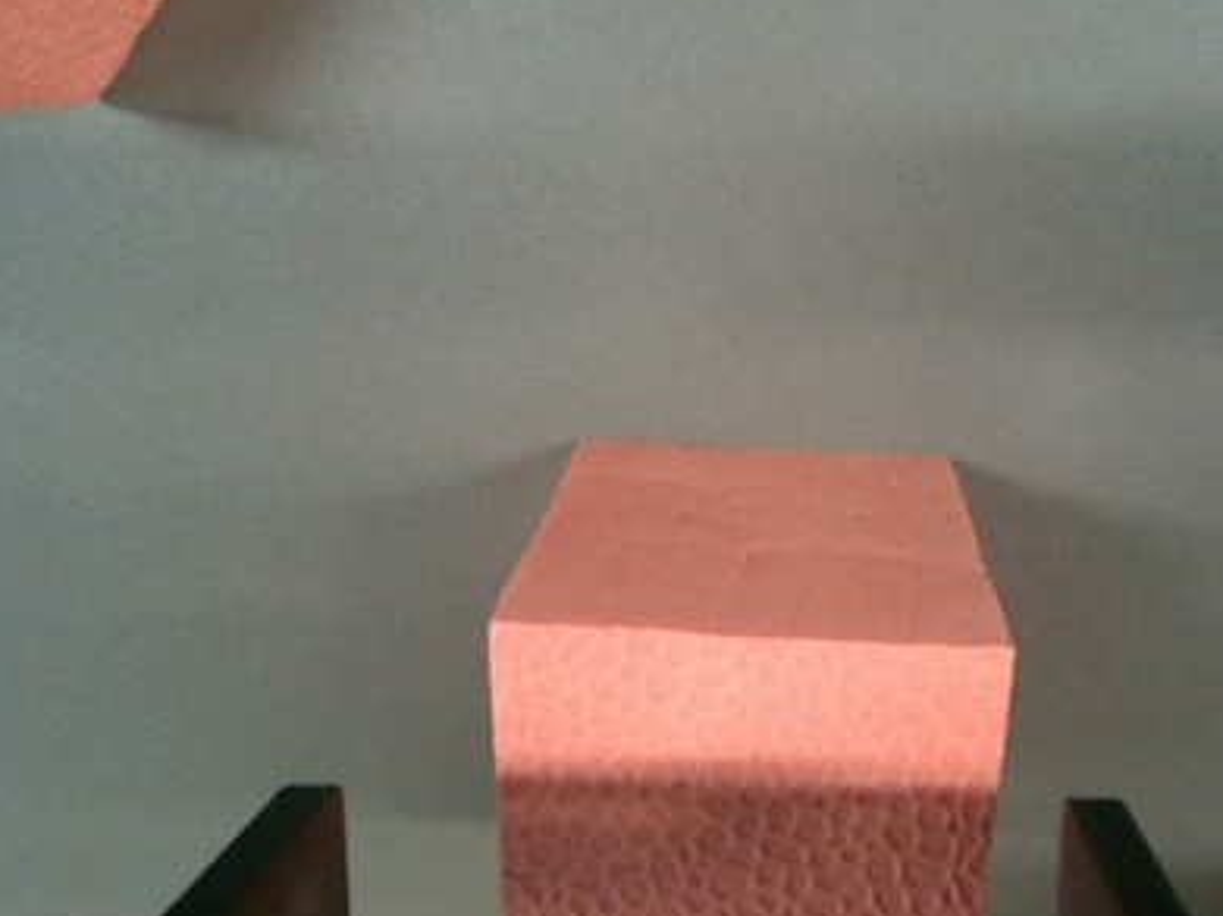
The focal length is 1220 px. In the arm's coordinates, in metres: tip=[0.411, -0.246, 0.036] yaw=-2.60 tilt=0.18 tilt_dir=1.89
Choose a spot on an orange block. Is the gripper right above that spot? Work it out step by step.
Orange block: pixel (751, 766)
Where the gripper would land: (705, 859)
Gap right in the picture: about 0.009 m
Gap up in the picture: about 0.026 m
Picture right, in the arm's axes = (cos(yaw), sin(yaw)) = (cos(-2.60), sin(-2.60)) = (-0.857, -0.516)
Picture up, in the arm's axes = (-sin(yaw), cos(yaw)) = (0.516, -0.857)
Move = gap right * picture right + gap up * picture up = 0.009 * (-0.857, -0.516) + 0.026 * (0.516, -0.857) = (0.006, -0.027) m
Target = tip + move = (0.411, -0.246) + (0.006, -0.027) = (0.417, -0.273) m
Distance to move = sqrt(0.006^2 + (-0.027)^2) = 0.028 m
Lined up (within 0.02 m)? 0.028 >= 0.02, so no
